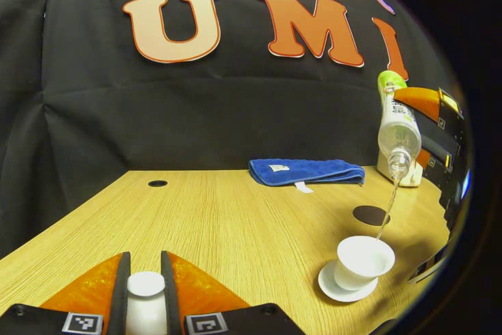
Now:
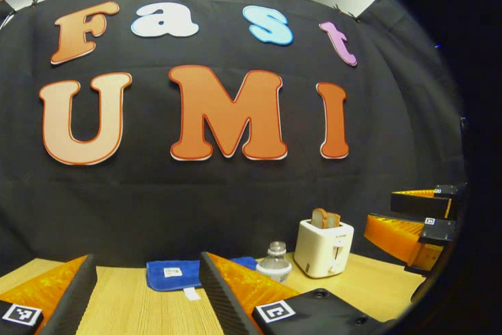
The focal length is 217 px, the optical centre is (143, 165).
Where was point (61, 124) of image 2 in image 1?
[154, 30]
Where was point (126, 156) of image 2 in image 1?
[225, 53]
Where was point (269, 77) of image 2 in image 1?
[334, 4]
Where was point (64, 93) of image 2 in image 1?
[151, 5]
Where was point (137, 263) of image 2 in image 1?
[240, 164]
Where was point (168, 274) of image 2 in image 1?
[276, 169]
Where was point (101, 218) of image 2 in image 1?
[206, 117]
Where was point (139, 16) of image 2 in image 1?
out of view
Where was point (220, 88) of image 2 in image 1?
[299, 5]
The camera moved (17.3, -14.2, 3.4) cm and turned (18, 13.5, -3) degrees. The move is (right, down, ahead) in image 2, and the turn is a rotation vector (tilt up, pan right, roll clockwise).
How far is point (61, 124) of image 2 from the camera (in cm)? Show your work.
Same point in image 1: (154, 30)
Lens distortion: too large to triangulate
Depth ~ 66.3 cm
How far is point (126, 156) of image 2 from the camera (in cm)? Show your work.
Same point in image 1: (225, 53)
Lens distortion: too large to triangulate
Depth ~ 64.5 cm
